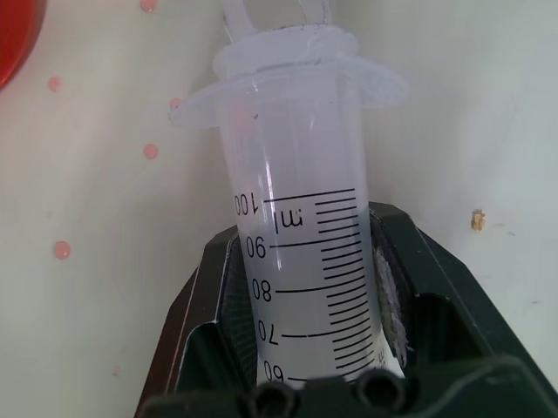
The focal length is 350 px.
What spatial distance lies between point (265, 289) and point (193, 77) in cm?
6.5

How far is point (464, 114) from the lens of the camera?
0.096m

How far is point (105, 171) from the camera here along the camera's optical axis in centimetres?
10.4

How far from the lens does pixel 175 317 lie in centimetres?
6.6

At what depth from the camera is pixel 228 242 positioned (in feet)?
0.278

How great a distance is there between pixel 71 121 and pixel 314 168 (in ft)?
0.257

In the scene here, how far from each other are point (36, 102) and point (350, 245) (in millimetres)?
103

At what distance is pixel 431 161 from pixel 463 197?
0.046ft

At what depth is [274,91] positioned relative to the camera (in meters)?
0.076

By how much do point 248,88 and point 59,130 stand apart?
0.066m

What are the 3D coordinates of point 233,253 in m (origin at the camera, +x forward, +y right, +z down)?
(0.081, -0.009, 0.011)

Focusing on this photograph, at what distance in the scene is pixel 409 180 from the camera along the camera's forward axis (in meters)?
0.097

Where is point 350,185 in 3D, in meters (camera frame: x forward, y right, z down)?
(0.079, 0.018, -0.005)

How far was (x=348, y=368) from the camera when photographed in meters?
0.081

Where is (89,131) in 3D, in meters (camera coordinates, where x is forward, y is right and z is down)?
(0.104, -0.056, -0.024)

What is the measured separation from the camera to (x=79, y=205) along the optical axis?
4.12 inches

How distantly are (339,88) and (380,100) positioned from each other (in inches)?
0.72

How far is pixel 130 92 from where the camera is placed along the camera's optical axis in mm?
103
